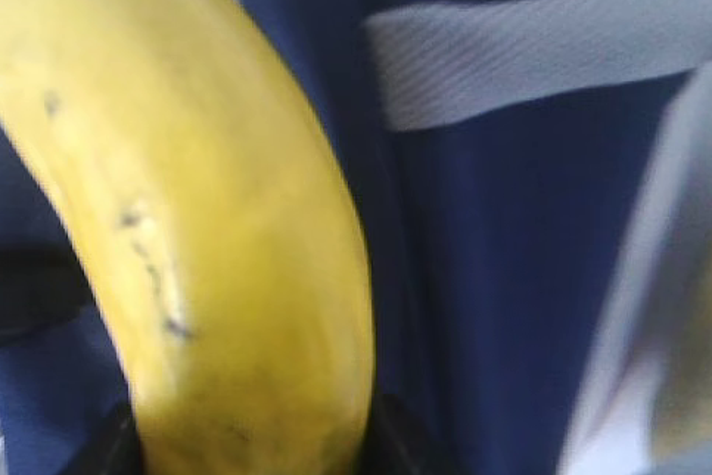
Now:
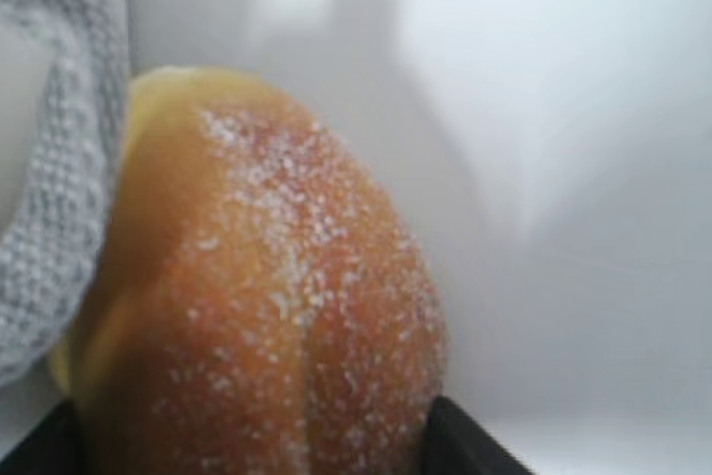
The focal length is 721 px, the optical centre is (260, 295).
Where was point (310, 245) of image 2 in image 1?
out of view
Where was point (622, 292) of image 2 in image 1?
out of view
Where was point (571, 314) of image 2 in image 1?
out of view
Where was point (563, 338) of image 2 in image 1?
out of view
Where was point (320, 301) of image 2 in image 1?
out of view
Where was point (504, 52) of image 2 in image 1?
out of view
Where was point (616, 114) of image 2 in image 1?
out of view
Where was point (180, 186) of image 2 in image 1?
out of view
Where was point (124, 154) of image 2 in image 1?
out of view
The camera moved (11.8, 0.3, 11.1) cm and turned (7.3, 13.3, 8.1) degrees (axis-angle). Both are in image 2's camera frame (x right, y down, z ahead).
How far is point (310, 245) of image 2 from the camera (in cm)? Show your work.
In image 1: out of view, so can't triangulate
Depth by eye ≈ 9.5 cm
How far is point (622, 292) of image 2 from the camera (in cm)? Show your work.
In image 1: out of view, so can't triangulate
Depth by eye ≈ 11.4 cm
